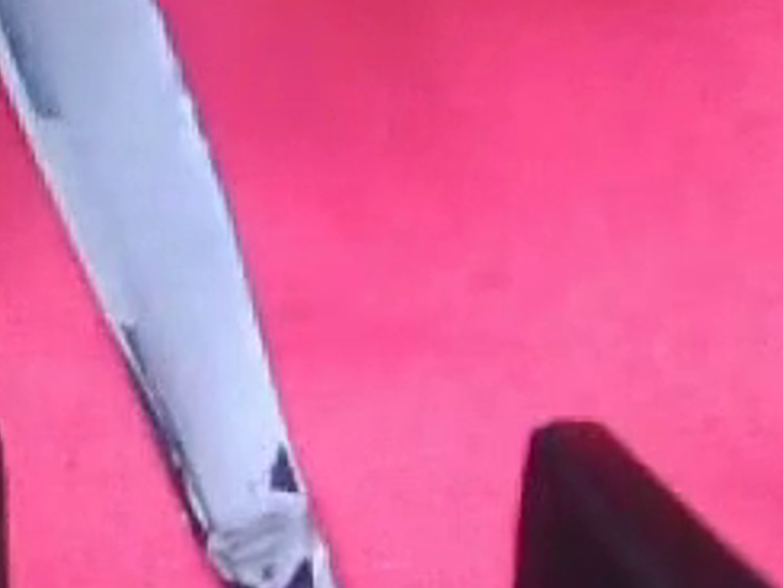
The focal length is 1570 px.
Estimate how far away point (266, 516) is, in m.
0.147
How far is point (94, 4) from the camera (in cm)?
15.3
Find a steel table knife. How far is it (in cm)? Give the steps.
Pixel: (75, 81)
Edge pixels: (96, 294), (236, 237)
Size in the image = √((236 - 96)² + (294 - 237)²) = 151 px
Physical size ≈ 1.4 cm
Distance from the camera = focal length · physical size / size in the image = 1570 · 1.4 / 151 = 14.6 cm
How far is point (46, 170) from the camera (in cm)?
14.9
